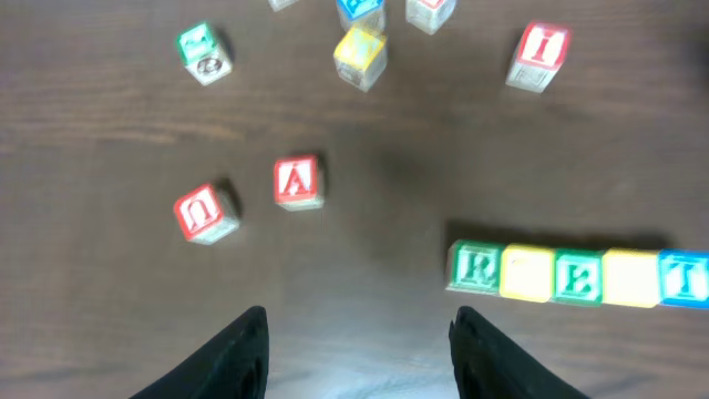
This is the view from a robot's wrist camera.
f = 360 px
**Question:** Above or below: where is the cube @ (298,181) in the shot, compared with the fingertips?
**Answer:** above

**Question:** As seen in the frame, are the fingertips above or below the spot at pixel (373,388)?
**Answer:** above

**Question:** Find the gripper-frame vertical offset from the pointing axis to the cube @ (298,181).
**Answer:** 0.028 m down

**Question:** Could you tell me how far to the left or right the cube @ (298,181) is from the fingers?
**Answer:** 0.041 m left

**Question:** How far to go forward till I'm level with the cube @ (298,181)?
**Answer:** 0.164 m

